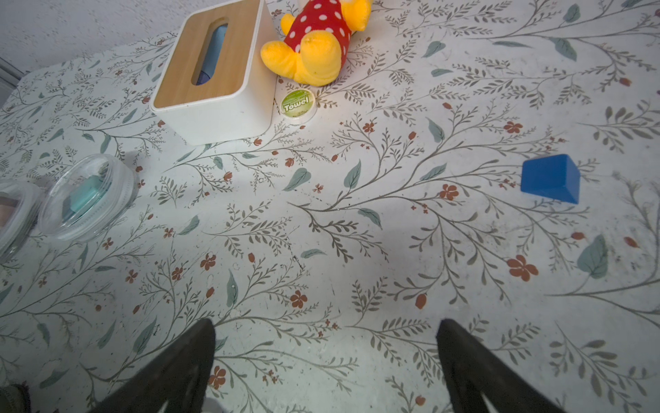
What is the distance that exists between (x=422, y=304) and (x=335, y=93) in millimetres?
243

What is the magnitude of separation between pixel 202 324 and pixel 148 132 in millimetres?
367

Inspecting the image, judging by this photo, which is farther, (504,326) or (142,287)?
(142,287)

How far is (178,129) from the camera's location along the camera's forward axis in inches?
11.13

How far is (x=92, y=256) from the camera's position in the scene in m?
0.276

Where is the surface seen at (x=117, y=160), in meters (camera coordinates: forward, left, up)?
(0.294, 0.268, 0.050)

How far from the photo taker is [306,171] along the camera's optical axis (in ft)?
0.849

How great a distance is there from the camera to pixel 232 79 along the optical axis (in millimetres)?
251

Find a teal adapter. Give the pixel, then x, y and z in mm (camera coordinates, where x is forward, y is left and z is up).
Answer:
(83, 196), at (265, 281, 6)

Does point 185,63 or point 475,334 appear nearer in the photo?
point 475,334

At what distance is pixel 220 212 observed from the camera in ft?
0.859

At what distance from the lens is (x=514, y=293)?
17.5 cm

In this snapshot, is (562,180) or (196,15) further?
(196,15)

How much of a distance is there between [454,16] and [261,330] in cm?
41.7

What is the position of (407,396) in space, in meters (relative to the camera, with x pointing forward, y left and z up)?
(0.165, -0.058, -0.130)

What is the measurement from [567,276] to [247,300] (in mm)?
260

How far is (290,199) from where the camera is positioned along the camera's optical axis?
24.9cm

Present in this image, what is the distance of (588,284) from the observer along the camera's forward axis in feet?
0.549

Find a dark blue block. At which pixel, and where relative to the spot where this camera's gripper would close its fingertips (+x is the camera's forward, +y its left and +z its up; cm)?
(550, 179), offset (9.2, -18.2, 6.8)
